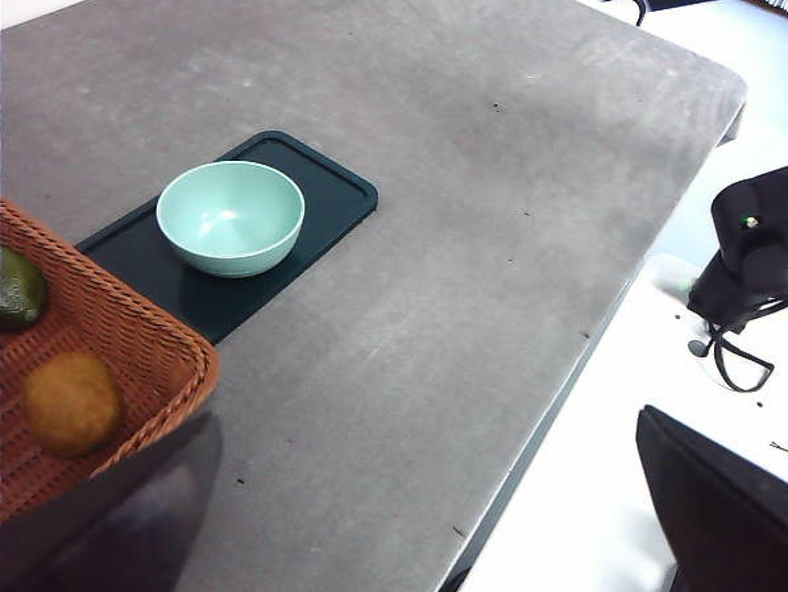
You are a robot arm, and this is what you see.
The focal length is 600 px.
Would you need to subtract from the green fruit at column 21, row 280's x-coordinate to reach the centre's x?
no

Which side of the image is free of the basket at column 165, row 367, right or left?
right

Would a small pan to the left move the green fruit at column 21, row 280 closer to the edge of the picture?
no

